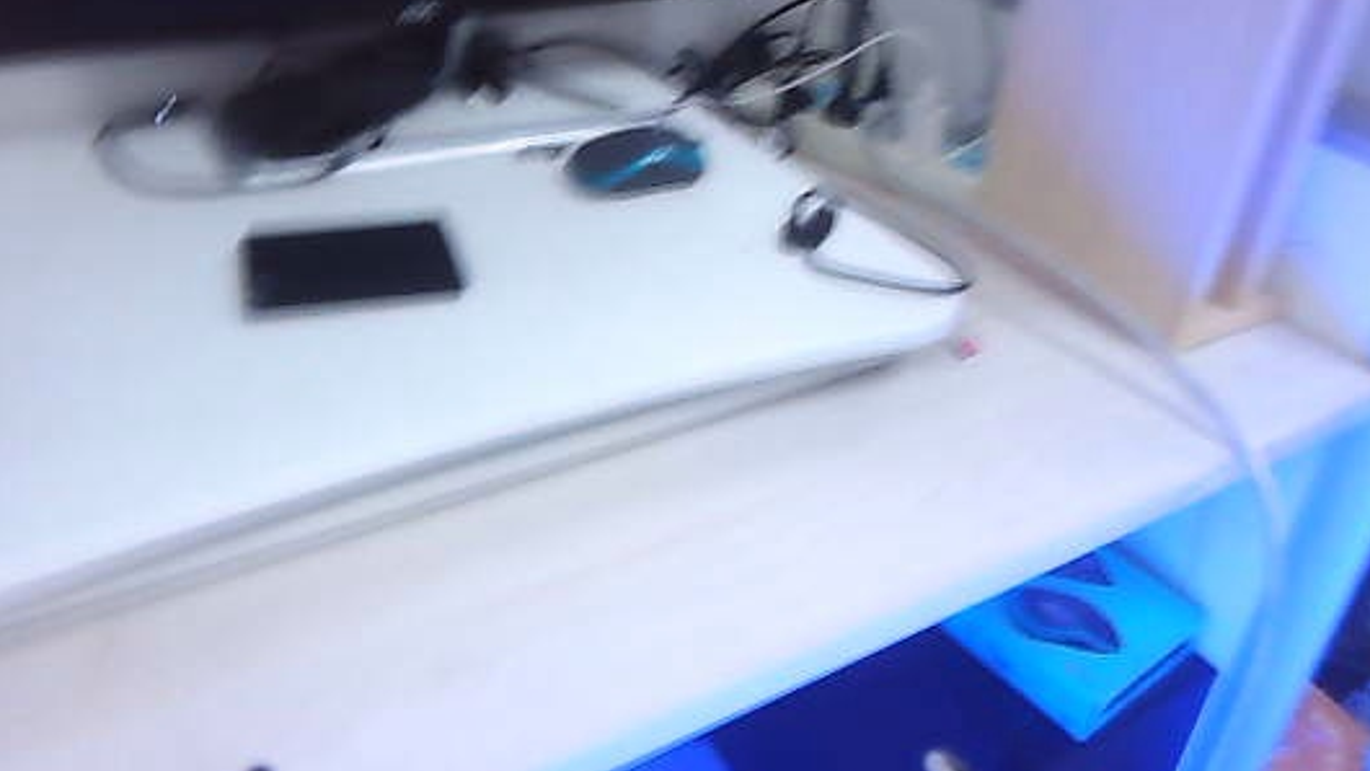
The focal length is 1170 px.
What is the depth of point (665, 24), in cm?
104.6
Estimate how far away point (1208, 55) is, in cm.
71.2
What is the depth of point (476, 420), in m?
0.581
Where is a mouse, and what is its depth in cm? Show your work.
Location: (644, 159)
Edges: (567, 169), (702, 152)
Size in pixels = √((702 − 567)² + (169 − 152)²) = 136 px
Real size ≈ 9.5 cm
Distance from the camera = focal length × real size ÷ size in pixels = 1170 × 9.5 ÷ 136 = 81.7 cm
